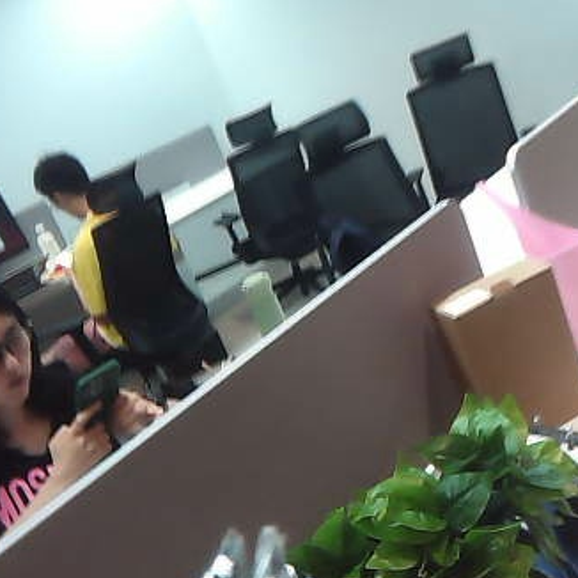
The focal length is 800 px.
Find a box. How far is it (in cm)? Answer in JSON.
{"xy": [504, 327], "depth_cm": 115.9}
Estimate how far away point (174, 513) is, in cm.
85.7
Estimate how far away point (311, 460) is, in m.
1.005
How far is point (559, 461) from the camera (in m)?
0.780
